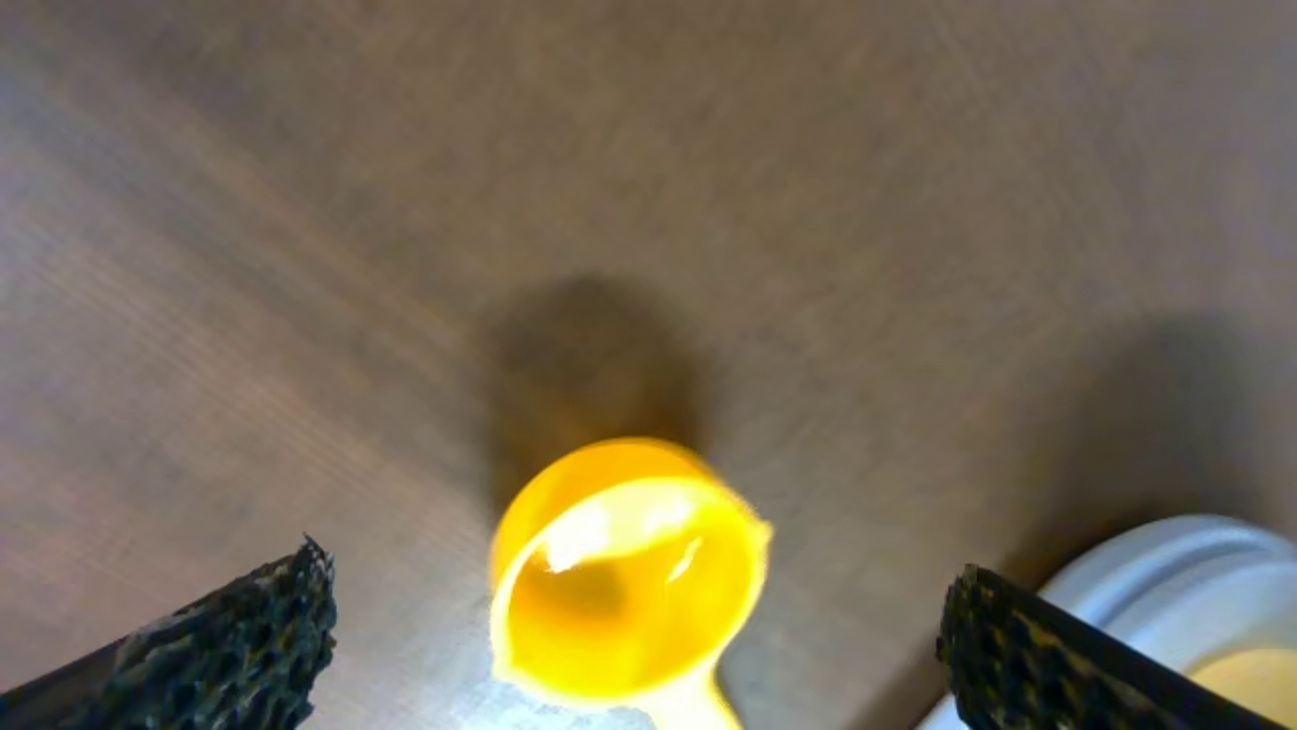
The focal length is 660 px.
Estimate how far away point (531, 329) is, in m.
0.16
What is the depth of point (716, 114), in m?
0.16
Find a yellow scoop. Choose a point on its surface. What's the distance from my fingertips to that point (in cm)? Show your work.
Where the fingertips would meet: pixel (642, 599), depth ≈ 9.5 cm
Yellow scoop: pixel (629, 556), depth ≈ 18.1 cm
Ahead = object depth - fingertip depth = 18.1 - 9.5 = 8.6 cm
Right of the fingertips ≈ -0.5 cm
Down from the fingertips ≈ 1.9 cm
Total distance = √(ahead² + right² + down²) = √(8.6² + (-0.5)² + 1.9²) = 8.8 cm
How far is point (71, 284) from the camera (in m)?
0.14
